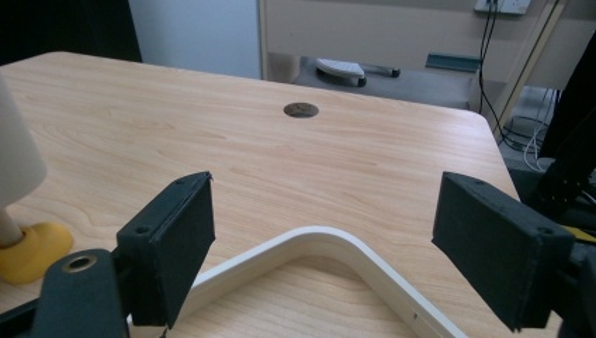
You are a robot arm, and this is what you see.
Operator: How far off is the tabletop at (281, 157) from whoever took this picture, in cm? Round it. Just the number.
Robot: 33
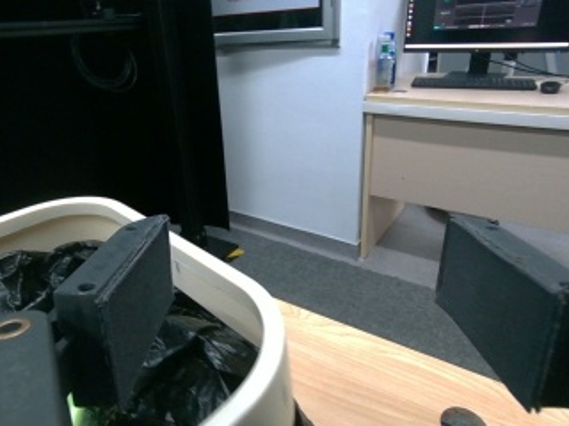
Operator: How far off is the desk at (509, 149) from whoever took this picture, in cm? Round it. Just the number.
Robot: 127
